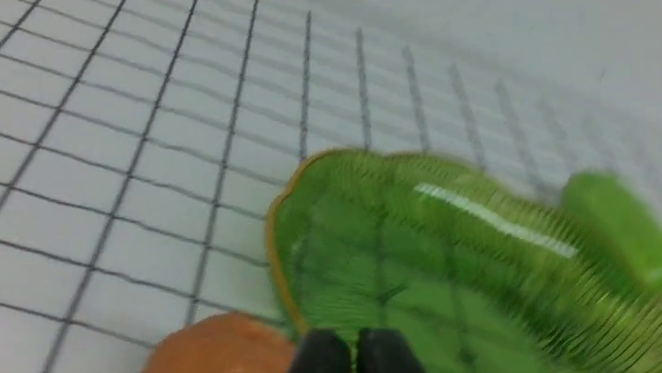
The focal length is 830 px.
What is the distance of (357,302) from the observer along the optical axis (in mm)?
414

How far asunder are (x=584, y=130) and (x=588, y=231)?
0.314 m

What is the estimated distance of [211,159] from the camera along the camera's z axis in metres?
0.468

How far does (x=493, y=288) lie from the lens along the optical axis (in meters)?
0.472

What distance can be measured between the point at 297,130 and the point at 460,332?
0.584 ft

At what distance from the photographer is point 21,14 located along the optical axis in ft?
1.696

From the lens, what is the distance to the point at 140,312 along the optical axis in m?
0.349

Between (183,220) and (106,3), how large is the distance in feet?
0.770

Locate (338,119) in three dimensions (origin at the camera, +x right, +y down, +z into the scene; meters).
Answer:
(0.005, -0.047, 0.577)

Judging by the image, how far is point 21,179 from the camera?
388mm

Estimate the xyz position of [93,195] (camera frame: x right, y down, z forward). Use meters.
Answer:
(-0.114, 0.004, 0.400)

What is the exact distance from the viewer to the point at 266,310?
0.383 metres

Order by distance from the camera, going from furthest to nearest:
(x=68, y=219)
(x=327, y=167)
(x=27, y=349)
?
(x=327, y=167), (x=68, y=219), (x=27, y=349)

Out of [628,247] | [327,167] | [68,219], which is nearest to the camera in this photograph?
[68,219]

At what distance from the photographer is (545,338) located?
455mm

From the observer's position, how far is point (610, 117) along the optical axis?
2.708 ft

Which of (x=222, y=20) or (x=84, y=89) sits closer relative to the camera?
(x=84, y=89)

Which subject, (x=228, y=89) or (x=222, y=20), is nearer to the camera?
(x=228, y=89)

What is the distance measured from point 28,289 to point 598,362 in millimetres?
296

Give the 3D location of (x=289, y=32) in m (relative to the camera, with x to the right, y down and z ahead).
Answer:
(-0.033, -0.125, 0.672)

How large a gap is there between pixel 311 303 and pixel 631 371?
0.182m

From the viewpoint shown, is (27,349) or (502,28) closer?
(27,349)

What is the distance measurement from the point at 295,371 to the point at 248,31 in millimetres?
562
